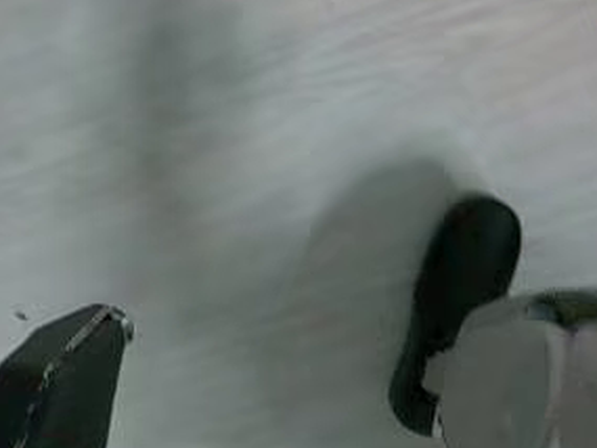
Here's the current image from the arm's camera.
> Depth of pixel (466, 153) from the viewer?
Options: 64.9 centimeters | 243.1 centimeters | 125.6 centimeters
64.9 centimeters
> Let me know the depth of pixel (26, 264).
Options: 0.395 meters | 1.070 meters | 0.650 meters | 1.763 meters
0.650 meters
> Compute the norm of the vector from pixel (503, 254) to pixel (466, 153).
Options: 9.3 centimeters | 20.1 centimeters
9.3 centimeters
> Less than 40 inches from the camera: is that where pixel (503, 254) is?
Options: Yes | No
Yes
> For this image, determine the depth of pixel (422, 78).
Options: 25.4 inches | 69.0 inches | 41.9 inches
25.4 inches
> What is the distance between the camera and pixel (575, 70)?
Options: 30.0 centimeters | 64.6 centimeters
64.6 centimeters
